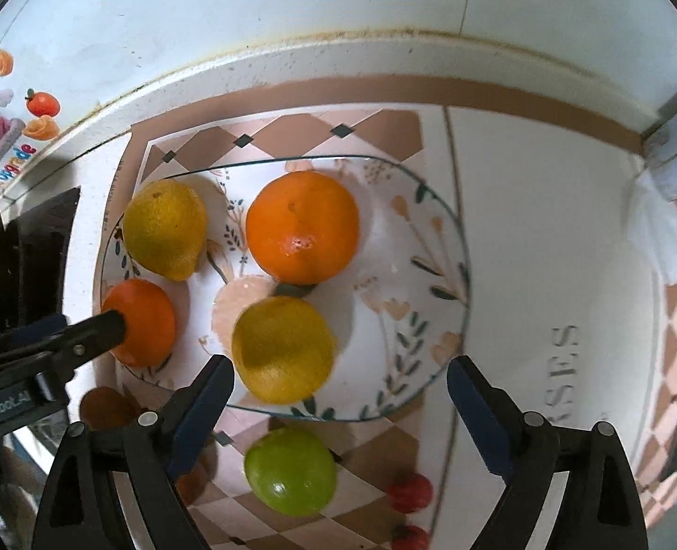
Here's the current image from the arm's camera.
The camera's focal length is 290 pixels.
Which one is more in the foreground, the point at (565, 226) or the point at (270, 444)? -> the point at (270, 444)
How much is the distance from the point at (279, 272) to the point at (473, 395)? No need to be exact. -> 11cm
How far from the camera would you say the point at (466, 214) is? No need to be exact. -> 18cm
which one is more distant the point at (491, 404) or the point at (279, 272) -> the point at (279, 272)
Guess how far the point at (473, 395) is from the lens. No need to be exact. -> 8cm
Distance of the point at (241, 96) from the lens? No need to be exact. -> 22cm
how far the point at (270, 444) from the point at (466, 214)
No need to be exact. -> 19cm
